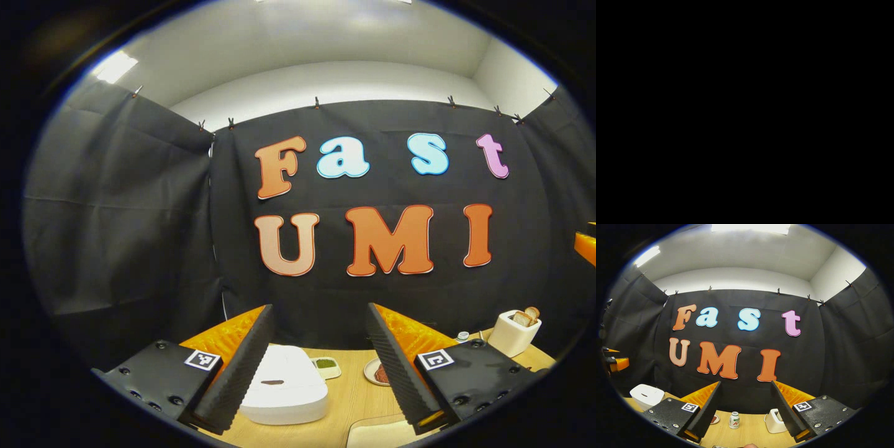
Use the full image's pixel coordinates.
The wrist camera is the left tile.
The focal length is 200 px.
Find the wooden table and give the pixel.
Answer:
(349, 398)

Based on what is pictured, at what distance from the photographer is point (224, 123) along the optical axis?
43.15 inches

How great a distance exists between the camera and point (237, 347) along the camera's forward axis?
83 mm

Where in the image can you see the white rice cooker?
[287, 386]

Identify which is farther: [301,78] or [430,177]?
[301,78]

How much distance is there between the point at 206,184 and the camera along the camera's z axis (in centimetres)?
104.1

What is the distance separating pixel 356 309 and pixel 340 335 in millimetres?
175

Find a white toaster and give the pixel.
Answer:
(514,333)

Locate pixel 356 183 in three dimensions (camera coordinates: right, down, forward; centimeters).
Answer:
(24.0, -18.7, 77.0)

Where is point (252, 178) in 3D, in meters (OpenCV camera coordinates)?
(-0.234, -0.260, 0.978)

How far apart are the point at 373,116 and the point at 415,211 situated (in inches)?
21.32

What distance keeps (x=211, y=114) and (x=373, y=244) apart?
4.642 feet

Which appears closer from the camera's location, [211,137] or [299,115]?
[299,115]

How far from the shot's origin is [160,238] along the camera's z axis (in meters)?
0.700

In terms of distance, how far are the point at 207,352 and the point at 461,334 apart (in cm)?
66.6

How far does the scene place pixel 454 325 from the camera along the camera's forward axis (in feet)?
1.713

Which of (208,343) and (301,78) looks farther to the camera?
(301,78)

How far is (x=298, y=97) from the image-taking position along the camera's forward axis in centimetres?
98.1

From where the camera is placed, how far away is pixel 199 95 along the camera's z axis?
4.055 feet

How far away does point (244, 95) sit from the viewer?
1083mm
